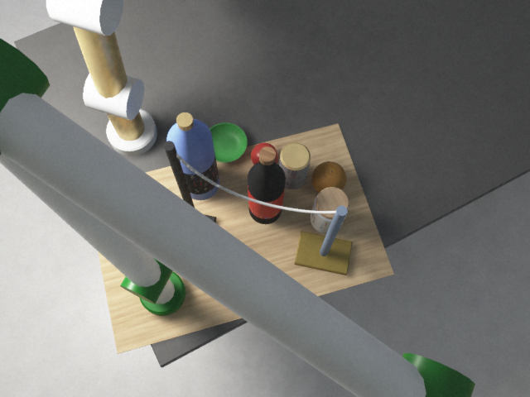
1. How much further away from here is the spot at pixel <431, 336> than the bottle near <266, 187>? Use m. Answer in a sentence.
Taking the bottle near <266, 187> as the reference, the spot at pixel <431, 336> is farther away by 0.83 m.
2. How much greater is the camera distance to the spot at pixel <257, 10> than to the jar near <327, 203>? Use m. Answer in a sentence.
Along the optical axis, the spot at pixel <257, 10> is offset behind the jar near <327, 203> by 0.31 m.
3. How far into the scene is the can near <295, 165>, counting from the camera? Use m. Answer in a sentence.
The distance from the camera to the can near <295, 165> comes out to 1.20 m.
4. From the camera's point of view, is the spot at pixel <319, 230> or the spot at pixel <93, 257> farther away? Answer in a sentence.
Out of the spot at pixel <93, 257> and the spot at pixel <319, 230>, the one further from the camera is the spot at pixel <93, 257>.
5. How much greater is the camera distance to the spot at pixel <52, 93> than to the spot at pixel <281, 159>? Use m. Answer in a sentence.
The camera's distance to the spot at pixel <52, 93> is greater than its distance to the spot at pixel <281, 159> by 0.19 m.
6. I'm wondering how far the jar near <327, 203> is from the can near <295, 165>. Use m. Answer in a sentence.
The straight-line distance between the can near <295, 165> and the jar near <327, 203> is 0.11 m.
